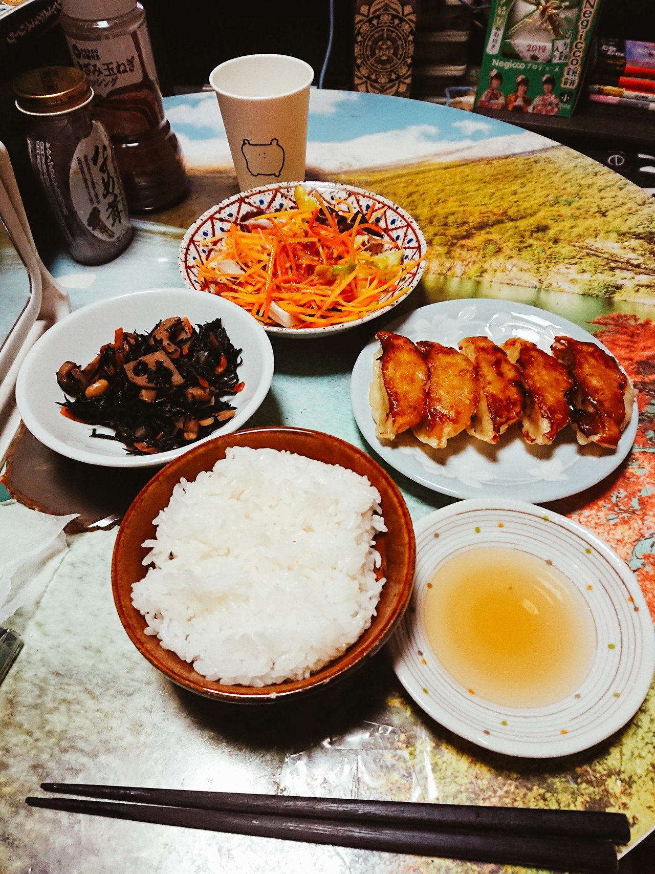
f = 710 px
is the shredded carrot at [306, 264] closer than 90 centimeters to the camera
yes
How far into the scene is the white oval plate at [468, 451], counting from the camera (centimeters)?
It's about 37.8 centimeters away.
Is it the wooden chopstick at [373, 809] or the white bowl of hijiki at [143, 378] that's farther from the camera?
The white bowl of hijiki is deeper.
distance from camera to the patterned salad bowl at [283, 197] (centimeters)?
It's 49.7 centimeters away.
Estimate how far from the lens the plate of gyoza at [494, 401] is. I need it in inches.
I'd say 14.6 inches.
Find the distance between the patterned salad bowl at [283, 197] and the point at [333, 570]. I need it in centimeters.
Somewhere around 30.1 centimeters.
